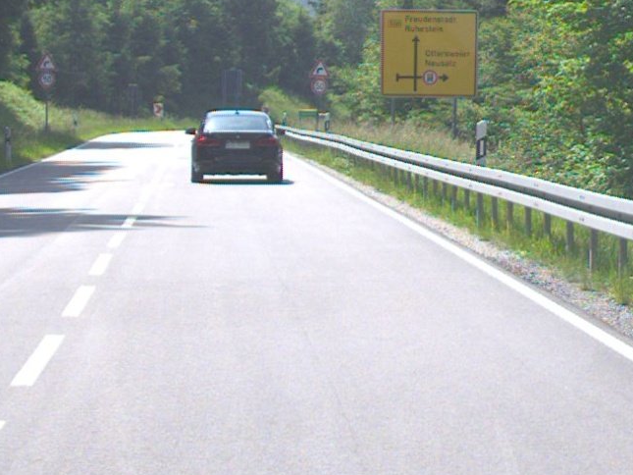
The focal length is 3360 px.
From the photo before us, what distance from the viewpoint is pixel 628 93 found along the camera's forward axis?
6907 cm

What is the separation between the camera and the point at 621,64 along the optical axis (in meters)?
64.7

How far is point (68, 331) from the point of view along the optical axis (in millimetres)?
22732

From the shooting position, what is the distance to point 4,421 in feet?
53.9
